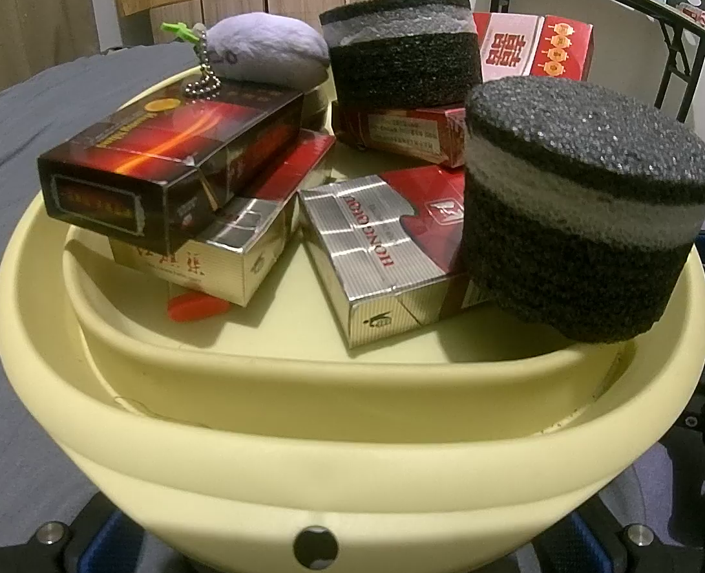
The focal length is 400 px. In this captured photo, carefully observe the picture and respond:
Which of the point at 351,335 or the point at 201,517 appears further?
the point at 351,335

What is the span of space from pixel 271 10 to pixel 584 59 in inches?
64.65

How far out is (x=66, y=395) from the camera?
0.059m

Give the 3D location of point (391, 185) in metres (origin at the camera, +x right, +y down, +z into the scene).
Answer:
(0.014, -0.036, 0.137)

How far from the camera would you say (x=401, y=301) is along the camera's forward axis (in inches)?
4.18

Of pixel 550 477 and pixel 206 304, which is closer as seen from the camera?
pixel 550 477

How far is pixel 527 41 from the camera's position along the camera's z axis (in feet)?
0.796

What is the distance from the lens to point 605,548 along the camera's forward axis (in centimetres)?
5.8

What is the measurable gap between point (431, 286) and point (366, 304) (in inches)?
0.75

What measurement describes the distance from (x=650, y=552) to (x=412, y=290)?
91mm

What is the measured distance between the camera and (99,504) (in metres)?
0.068

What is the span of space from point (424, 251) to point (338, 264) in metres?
0.026

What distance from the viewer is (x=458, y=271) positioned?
10.9 cm

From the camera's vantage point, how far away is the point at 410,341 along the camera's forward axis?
0.112m

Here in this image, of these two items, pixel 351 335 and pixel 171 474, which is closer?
pixel 171 474

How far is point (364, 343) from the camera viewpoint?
111 mm

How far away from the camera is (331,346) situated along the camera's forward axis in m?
0.112

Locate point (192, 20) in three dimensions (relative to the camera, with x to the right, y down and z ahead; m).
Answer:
(-0.725, -1.287, 1.445)

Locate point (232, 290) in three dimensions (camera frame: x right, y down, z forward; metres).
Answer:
(-0.033, 0.001, 0.107)

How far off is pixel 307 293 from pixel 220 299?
2.8 centimetres

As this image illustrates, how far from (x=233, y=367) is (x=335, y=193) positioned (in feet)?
0.258
